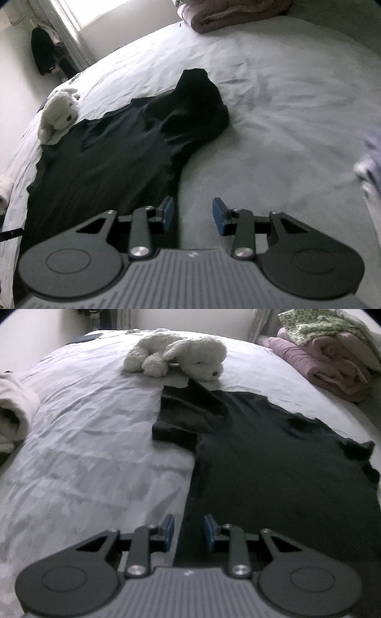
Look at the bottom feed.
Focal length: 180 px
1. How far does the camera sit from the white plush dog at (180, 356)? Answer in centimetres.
36 cm or so.
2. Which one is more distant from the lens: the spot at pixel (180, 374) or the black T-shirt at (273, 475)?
Farther: the spot at pixel (180, 374)
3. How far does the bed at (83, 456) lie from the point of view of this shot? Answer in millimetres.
It's 216 mm away.
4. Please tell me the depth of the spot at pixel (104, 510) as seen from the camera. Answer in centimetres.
Estimated at 18 cm.
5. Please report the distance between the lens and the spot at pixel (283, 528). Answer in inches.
I'd say 7 in.
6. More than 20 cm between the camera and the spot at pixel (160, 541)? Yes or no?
No
